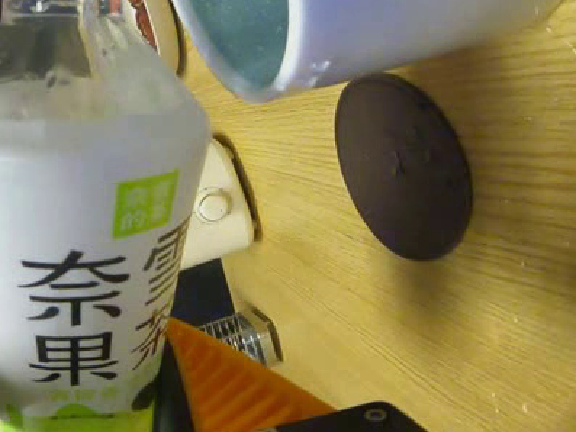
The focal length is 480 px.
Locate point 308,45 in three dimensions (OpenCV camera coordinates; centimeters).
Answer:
(0.6, -3.7, 8.8)

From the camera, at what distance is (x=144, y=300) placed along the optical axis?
98 mm

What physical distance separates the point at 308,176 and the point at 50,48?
31.8 cm

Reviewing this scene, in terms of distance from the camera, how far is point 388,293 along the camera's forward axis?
0.350 meters

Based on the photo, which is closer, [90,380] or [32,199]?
[32,199]

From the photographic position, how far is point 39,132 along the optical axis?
6.6 centimetres

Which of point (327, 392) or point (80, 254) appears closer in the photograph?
point (80, 254)

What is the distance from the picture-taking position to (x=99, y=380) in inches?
4.08

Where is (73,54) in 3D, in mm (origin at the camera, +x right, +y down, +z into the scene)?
(-37, -33, 72)

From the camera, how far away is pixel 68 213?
7.3 cm

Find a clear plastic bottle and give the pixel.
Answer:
(66,221)

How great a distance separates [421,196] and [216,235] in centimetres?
23.0

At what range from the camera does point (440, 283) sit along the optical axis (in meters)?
0.288

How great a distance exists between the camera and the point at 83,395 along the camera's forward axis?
104 millimetres

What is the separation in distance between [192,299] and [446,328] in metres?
0.545

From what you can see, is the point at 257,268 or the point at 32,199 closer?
the point at 32,199

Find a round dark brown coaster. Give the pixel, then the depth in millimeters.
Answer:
(402, 167), 264 millimeters

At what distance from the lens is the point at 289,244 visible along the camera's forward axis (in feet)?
1.529
